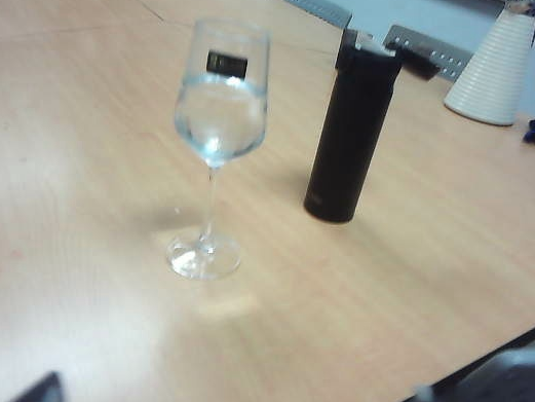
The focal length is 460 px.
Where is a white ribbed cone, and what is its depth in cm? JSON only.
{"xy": [486, 93], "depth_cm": 106.1}
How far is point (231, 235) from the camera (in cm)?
50.6
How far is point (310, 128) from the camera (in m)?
0.826
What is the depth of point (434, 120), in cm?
100.2
